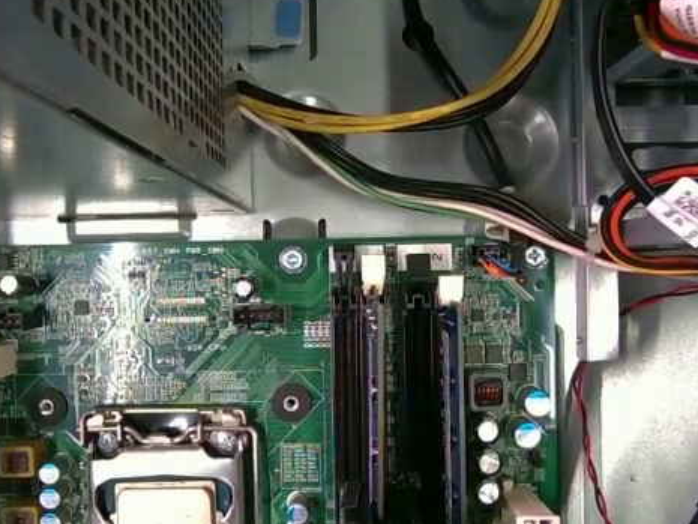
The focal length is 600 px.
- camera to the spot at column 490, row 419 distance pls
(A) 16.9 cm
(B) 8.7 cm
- (A) 16.9 cm
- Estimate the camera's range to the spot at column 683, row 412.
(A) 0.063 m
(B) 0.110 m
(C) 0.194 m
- (C) 0.194 m
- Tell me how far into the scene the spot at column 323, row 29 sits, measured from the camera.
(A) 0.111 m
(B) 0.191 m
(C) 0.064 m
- (B) 0.191 m
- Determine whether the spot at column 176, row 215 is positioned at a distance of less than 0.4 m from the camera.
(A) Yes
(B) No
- (A) Yes
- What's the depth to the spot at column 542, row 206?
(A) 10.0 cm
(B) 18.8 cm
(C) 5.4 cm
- (B) 18.8 cm
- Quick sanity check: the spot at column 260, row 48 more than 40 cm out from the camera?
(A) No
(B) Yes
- (A) No
